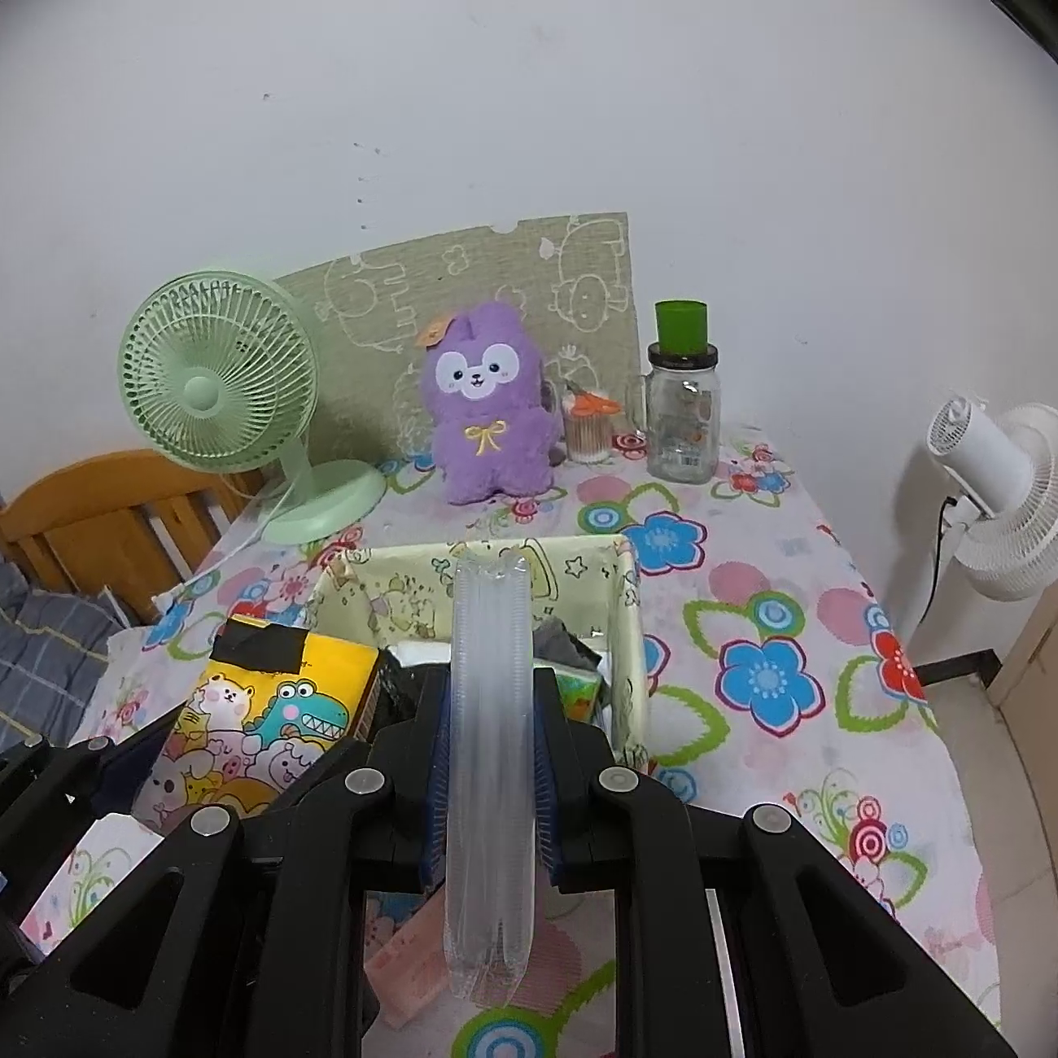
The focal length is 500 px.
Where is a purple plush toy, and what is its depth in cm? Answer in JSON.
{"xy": [480, 383], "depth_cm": 49.7}
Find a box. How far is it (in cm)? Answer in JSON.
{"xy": [380, 596], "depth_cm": 34.3}
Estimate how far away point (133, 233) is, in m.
0.465
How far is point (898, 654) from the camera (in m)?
0.275
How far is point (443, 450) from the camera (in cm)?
52.1
